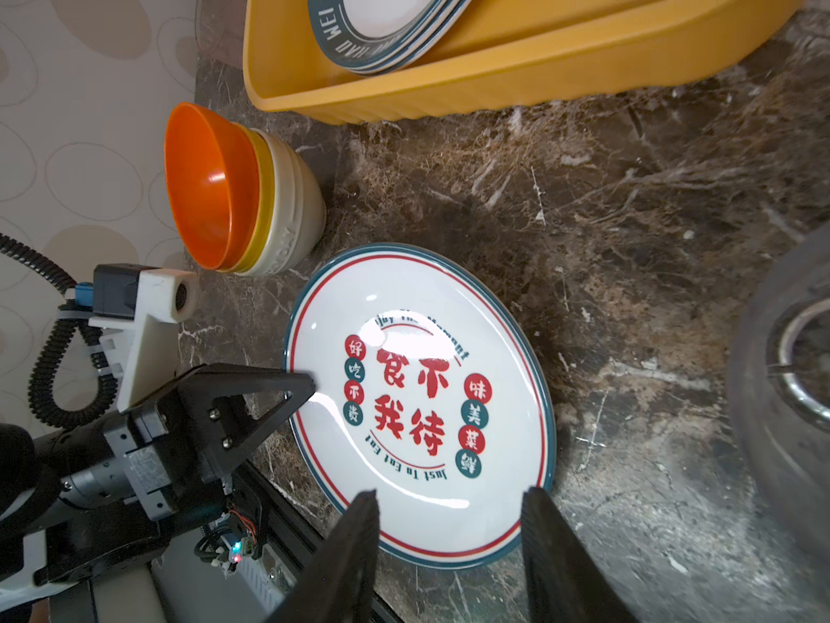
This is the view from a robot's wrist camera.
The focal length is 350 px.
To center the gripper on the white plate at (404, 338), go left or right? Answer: My answer: left.
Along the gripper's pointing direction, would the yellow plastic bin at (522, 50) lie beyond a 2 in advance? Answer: Yes.
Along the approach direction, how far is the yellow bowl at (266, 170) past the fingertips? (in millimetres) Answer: 210 mm ahead.
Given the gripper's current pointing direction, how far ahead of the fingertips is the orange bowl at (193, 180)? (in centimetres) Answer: Something like 24.6 cm.
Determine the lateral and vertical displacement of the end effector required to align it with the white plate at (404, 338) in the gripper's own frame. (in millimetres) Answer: The in-plane displacement from the gripper axis to the white plate at (404, 338) amounts to 28 mm left and 30 mm down.
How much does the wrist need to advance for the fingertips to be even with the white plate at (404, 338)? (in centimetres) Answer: 13.1 cm forward.
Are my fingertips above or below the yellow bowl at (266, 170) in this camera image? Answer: In the camera image, the fingertips are below the yellow bowl at (266, 170).
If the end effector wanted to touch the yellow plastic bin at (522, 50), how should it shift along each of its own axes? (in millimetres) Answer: You'd move 28 mm right, 110 mm up and 96 mm forward.
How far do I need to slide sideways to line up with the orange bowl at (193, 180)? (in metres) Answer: Approximately 0.212 m left.
